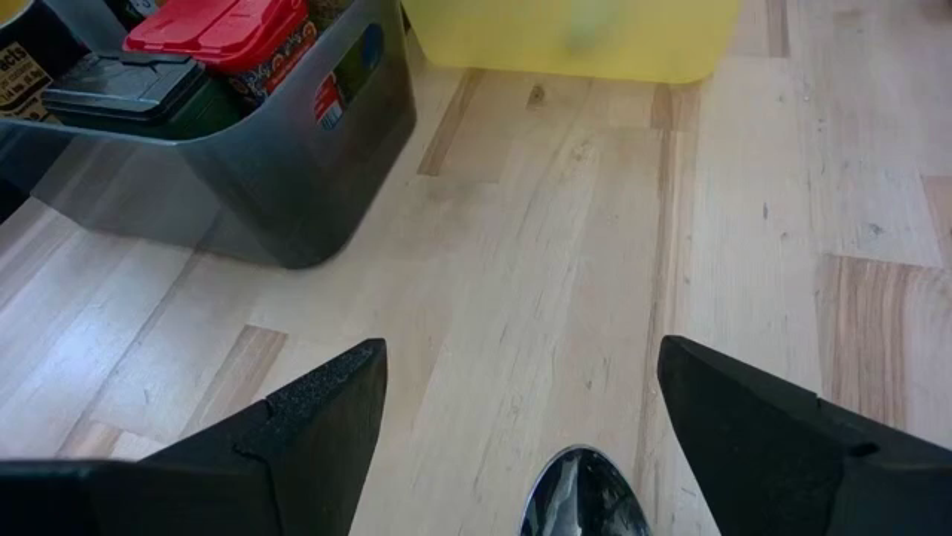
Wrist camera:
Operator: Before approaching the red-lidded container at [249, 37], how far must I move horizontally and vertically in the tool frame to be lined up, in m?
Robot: left 0.093, up 0.076
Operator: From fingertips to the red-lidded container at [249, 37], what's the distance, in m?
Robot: 0.152
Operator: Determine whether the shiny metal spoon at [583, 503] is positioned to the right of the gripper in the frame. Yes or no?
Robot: yes
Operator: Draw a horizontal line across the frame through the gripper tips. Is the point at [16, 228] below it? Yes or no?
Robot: no
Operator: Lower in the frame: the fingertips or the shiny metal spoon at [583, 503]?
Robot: the shiny metal spoon at [583, 503]
